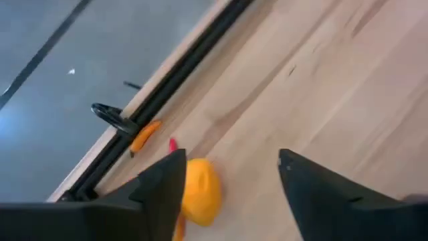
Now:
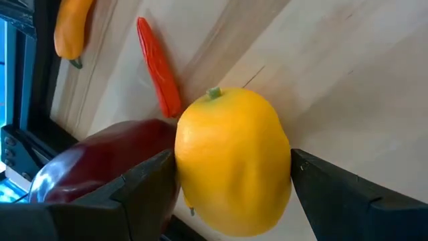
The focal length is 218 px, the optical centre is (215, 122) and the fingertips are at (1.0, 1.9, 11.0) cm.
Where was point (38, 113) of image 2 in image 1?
[90, 186]
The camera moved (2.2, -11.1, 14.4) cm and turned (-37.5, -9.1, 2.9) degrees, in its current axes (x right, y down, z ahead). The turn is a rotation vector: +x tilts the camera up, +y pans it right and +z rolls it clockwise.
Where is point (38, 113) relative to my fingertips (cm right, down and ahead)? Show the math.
Same point in image 1: (90, 186)
Lens distortion: small
With the camera's turn undone = (90, 186) rotated by (37.5, 9.1, -2.9) degrees = (131, 43)
Shift in x = 131 - 38 = 93 px
Pixels from centre = 131 - 215 = -84 px
Depth = (focal length × move right - pixels from centre × move ahead) / shift = (218 × 2.2 - (-84) × 14.4) / 93 = (479.6 - (-1209.6)) / 93 = 1689.2 / 93 = 18.2 cm
Right of the camera ≈ -15.0 cm
Down from the camera ≈ -0.8 cm
Offset = (right, down, depth) - fingertips = (-15.0, -0.8, 18.2) - (1.0, 1.9, 11.0) = (-16.0, -2.7, 7.2) cm
Between the fingers? no
